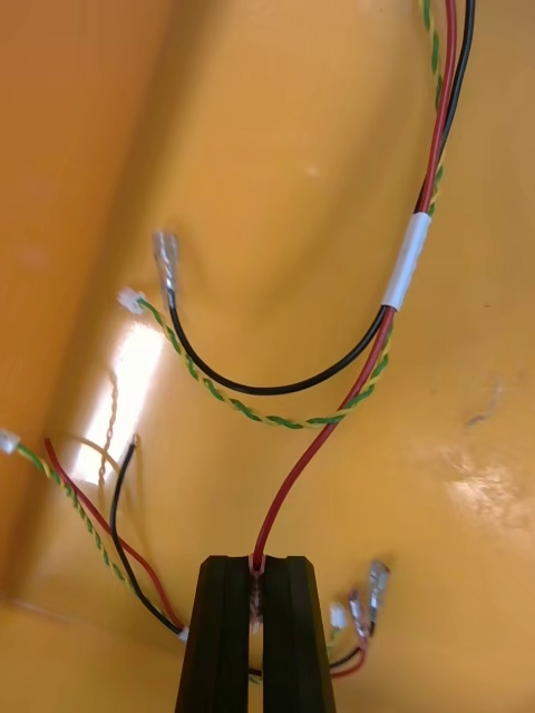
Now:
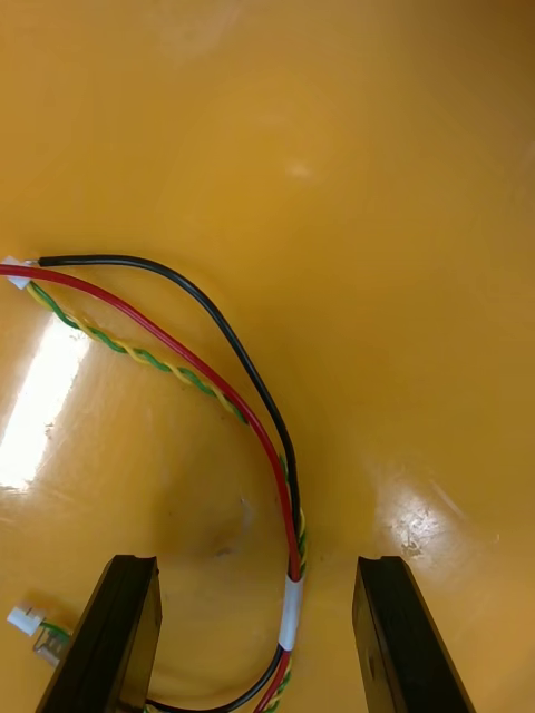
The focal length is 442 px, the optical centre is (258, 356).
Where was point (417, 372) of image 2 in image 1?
out of view
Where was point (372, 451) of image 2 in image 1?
out of view
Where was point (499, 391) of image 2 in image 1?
out of view
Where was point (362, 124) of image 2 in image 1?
out of view
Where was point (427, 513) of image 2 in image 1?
out of view
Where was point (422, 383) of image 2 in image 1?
out of view
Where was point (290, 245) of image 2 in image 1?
out of view
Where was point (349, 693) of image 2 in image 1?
out of view
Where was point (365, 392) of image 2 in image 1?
out of view
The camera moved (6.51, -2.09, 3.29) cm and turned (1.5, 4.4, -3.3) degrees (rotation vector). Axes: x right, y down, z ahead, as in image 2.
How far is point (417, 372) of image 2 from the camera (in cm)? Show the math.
Same point in image 1: out of view, so can't triangulate
Depth by eye ≈ 9.4 cm
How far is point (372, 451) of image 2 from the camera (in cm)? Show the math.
Same point in image 1: out of view, so can't triangulate
Depth by eye ≈ 10.1 cm
